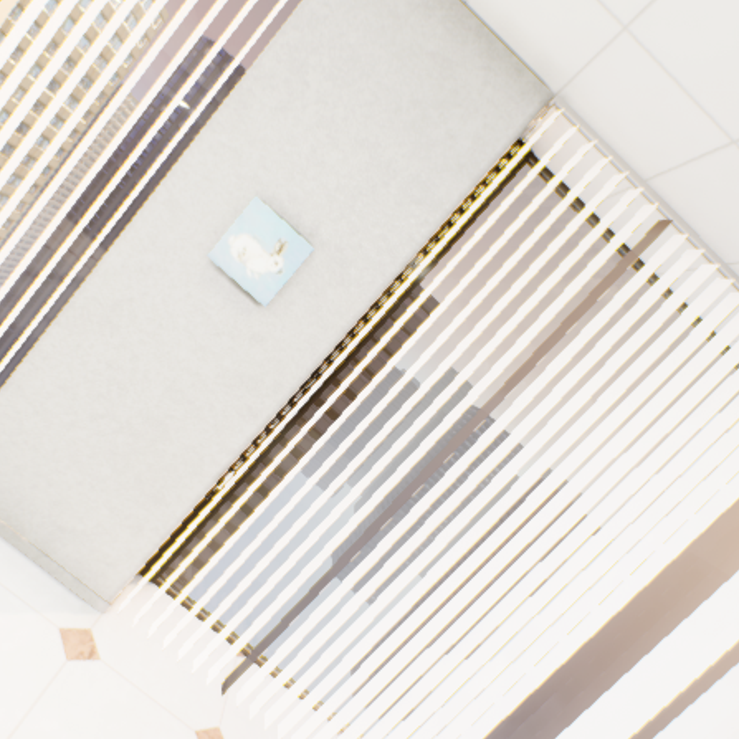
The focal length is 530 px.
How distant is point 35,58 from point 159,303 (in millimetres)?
82000

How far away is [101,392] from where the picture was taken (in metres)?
2.23

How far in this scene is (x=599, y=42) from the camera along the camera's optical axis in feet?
6.34

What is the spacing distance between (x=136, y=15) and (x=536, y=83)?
304 feet

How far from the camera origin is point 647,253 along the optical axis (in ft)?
9.14

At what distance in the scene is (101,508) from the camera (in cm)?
227

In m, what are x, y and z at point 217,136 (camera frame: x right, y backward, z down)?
(-0.64, -2.19, -0.95)

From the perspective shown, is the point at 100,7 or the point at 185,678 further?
the point at 100,7

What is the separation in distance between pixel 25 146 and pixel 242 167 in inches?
3518

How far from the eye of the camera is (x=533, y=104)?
2307mm

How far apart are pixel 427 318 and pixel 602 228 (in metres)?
57.2

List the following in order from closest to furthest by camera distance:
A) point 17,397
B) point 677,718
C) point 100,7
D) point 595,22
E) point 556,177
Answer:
point 595,22, point 17,397, point 556,177, point 677,718, point 100,7

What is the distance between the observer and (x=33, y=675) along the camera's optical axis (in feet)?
5.89

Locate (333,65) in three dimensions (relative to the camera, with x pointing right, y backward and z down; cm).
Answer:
(-16, -222, -121)

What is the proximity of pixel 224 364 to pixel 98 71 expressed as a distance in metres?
92.2

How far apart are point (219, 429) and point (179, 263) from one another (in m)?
0.73

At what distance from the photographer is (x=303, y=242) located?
2243mm

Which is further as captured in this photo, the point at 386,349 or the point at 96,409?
the point at 386,349

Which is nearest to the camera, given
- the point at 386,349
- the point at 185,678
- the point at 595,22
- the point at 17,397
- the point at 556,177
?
the point at 595,22

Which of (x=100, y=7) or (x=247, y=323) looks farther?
(x=100, y=7)

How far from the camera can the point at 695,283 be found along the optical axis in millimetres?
2703

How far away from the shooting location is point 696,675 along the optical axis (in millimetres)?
3173

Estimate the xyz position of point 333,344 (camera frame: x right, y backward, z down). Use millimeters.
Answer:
(-174, -2312, -100)
